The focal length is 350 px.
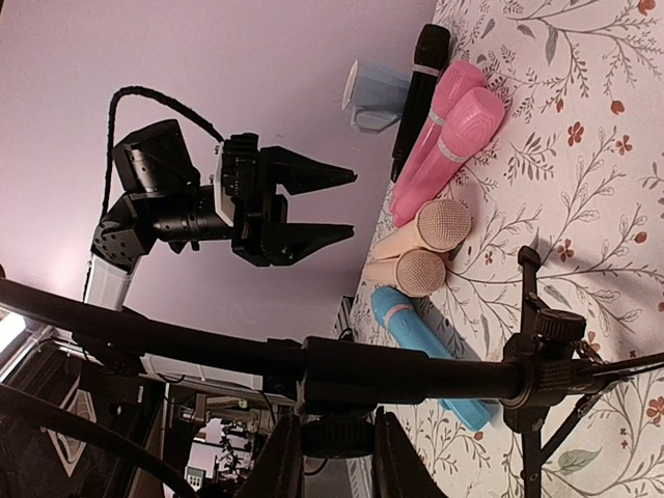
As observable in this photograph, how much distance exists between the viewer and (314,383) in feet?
0.299

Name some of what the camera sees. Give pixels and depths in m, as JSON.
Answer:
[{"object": "black microphone", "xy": [424, 85], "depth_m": 0.432}]

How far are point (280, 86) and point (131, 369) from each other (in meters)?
0.544

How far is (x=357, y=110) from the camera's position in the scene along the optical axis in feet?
1.563

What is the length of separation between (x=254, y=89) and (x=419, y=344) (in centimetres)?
51.2

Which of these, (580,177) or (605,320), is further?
(580,177)

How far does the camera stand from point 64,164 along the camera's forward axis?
577 mm

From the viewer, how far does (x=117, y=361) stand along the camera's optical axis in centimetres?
46.8

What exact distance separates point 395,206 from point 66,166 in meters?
0.659

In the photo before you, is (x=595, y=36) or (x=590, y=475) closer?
(x=590, y=475)

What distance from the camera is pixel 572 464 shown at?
0.139 meters

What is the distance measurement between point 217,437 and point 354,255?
12.422 feet

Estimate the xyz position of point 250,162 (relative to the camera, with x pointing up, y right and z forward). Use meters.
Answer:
(0.057, -0.056, 0.230)

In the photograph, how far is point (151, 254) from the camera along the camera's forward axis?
2.191 feet

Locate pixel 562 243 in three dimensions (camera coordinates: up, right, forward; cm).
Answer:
(0.2, 14.7, 19.4)

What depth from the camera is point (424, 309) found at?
0.374 metres

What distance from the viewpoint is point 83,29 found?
1.599 feet

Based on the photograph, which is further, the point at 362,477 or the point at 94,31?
the point at 94,31
